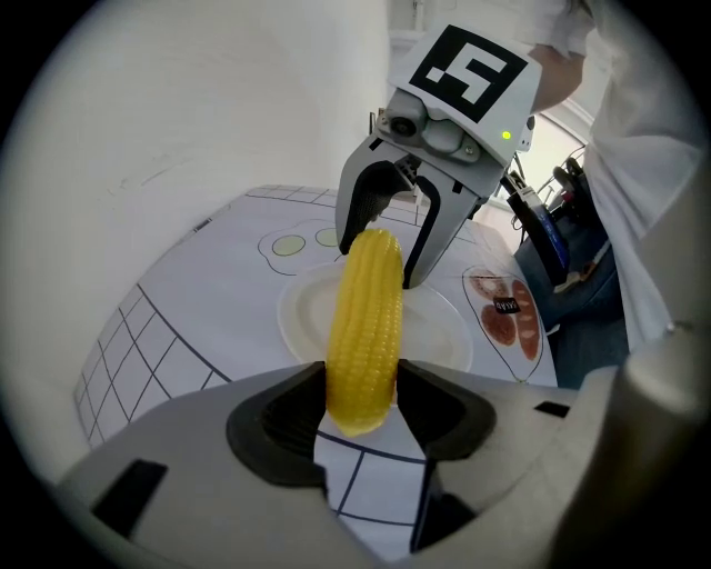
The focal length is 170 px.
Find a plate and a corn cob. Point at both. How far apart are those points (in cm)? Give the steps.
Plate: at (440, 333), depth: about 14.2 cm
Corn cob: at (369, 317), depth: about 10.1 cm
Offset in the image plane: about 7.4 cm
Depth offset = 14.2 - 10.1 = 4.1 cm
Distance = sqrt(offset in the image plane^2 + depth offset^2) = sqrt(7.4^2 + 4.1^2) = 8.5 cm
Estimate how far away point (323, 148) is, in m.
0.615
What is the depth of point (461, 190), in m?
0.099
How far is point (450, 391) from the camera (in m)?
0.052
